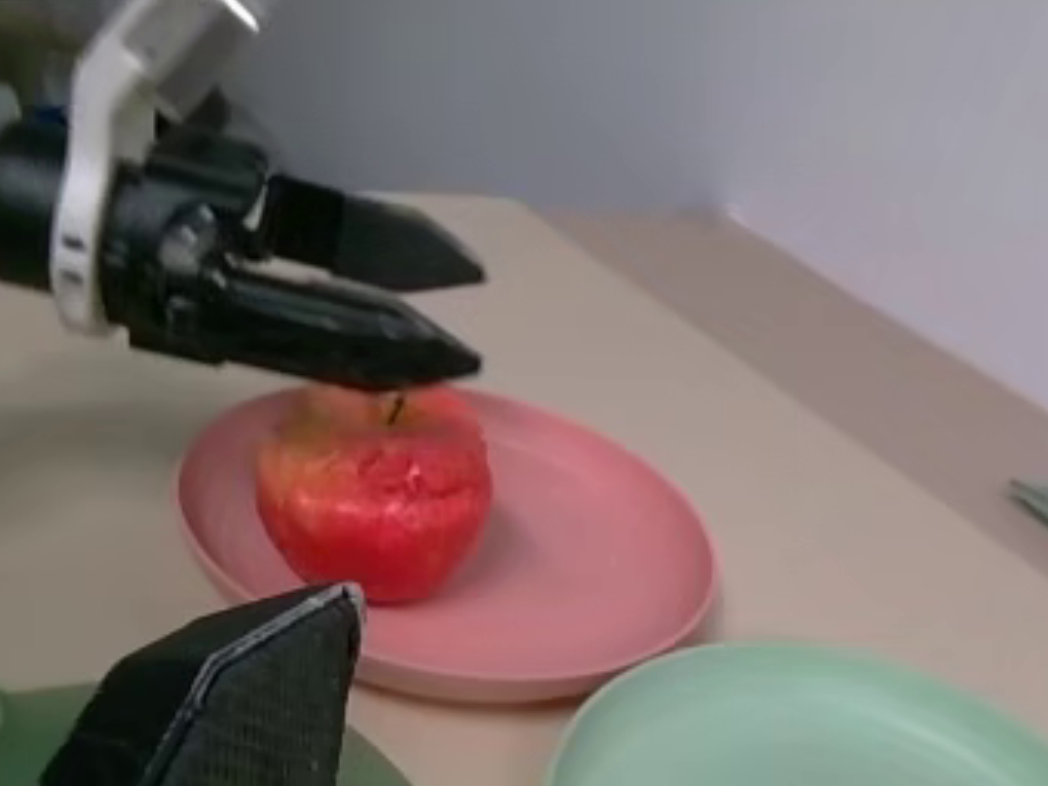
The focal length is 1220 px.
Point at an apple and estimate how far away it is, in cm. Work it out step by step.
Location: (371, 479)
Edges: (257, 494), (491, 494)
Span in pixels = 491 − 257 = 234 px
True span ≈ 7.8 cm
Distance from the camera = focal length × true span ÷ span in pixels = 1220 × 7.8 ÷ 234 = 40.7 cm
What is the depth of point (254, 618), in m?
0.09
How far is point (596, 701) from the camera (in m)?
0.38
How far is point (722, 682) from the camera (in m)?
0.43
